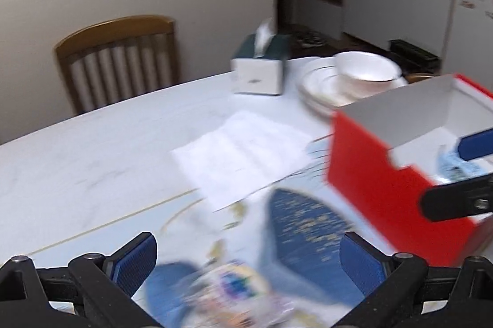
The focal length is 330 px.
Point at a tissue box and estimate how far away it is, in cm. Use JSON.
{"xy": [260, 75], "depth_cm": 59.6}
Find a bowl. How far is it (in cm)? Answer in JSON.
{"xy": [359, 85], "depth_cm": 49.1}
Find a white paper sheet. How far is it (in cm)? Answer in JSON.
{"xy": [233, 161], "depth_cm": 47.1}
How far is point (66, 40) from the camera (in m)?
0.982
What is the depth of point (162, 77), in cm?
122.1
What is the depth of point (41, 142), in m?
0.533
